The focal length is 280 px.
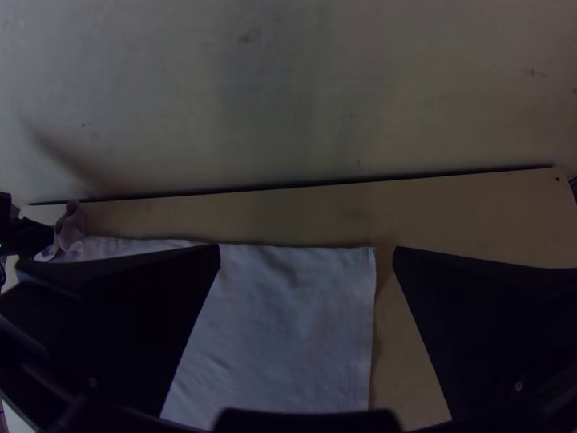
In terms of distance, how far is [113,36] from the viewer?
0.164 meters

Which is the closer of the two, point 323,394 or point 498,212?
point 323,394

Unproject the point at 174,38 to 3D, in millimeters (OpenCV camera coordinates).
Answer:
(-96, -139, 173)

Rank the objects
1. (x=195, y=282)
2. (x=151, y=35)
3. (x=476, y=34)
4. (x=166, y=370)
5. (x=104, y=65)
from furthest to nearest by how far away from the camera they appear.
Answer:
(x=104, y=65) → (x=151, y=35) → (x=476, y=34) → (x=195, y=282) → (x=166, y=370)

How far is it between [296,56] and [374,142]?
0.127m

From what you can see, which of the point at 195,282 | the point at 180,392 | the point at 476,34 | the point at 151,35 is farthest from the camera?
the point at 180,392

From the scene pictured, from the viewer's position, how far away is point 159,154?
1.035 ft

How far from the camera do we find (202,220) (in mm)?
337

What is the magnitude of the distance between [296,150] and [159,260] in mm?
240

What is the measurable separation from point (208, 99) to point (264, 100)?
0.178 feet

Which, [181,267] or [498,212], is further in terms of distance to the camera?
[498,212]

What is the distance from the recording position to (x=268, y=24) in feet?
0.538

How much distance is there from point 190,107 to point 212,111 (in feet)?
0.078

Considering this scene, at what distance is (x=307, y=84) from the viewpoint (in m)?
0.214

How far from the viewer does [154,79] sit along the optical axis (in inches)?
8.37

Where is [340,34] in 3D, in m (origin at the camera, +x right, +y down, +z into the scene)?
(0.037, -0.132, 0.167)

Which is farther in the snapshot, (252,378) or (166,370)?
(252,378)

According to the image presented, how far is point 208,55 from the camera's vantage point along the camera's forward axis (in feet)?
0.625

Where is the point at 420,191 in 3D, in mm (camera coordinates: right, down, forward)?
(149, -26, 287)

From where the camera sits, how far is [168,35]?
171 millimetres

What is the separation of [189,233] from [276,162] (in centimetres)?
14.1

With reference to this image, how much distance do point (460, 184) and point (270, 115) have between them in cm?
22.9

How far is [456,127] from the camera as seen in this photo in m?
0.235
